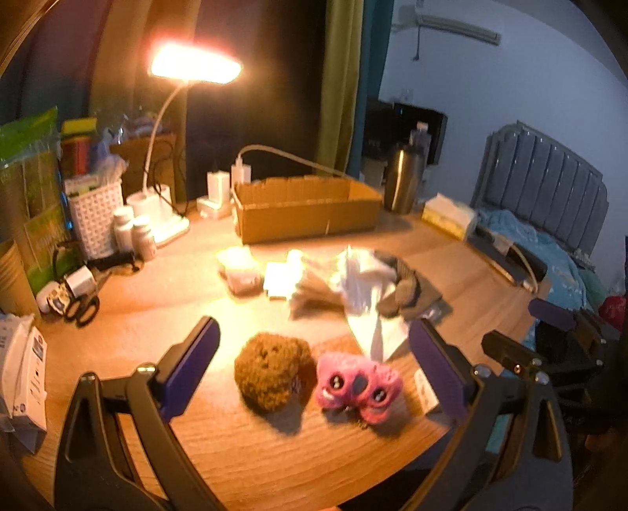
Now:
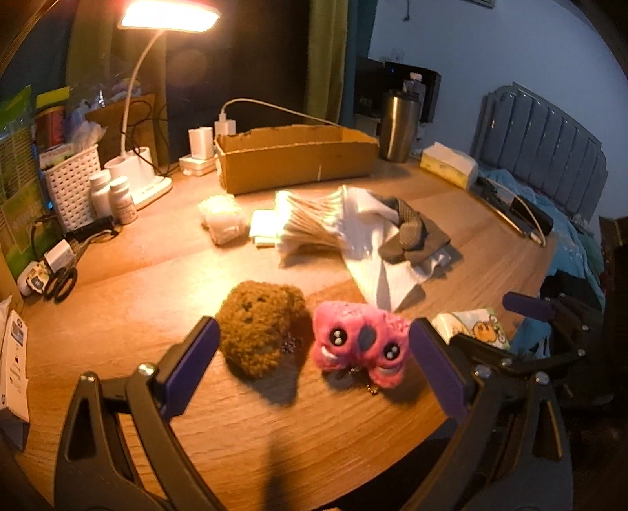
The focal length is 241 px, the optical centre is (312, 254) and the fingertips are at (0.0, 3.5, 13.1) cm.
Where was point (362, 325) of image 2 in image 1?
[356, 374]
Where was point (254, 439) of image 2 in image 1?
[263, 459]
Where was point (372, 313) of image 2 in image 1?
[365, 364]
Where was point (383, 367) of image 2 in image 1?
[372, 407]
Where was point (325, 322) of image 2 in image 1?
[327, 370]
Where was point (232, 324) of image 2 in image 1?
[251, 368]
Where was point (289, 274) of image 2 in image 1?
[297, 326]
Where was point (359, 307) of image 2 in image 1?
[355, 359]
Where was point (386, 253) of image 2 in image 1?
[382, 309]
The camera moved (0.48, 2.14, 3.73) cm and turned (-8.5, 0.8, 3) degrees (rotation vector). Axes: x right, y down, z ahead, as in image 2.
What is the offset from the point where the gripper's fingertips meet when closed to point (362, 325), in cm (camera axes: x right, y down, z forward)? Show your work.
Match in image 1: (356, 374)
Lens distortion: too large to triangulate
Depth by eye ≈ 14.9 cm
Right of the camera ≈ 3.2 cm
Down from the camera ≈ 4.6 cm
Offset = (right, down, depth) - fingertips = (3.2, 4.6, 14.9) - (0.0, 3.5, 13.1) = (3.2, 1.1, 1.8) cm
Between the fingers? maybe
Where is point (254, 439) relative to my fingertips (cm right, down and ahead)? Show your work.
Match in image 1: (263, 459)
Lens distortion: too large to triangulate
Depth by eye ≈ 11.2 cm
Right of the camera ≈ -3.5 cm
Down from the camera ≈ 11.3 cm
Offset = (right, down, depth) - fingertips = (-3.5, 11.3, 11.2) - (0.0, 3.5, 13.1) = (-3.5, 7.8, -1.9) cm
Between the fingers? no
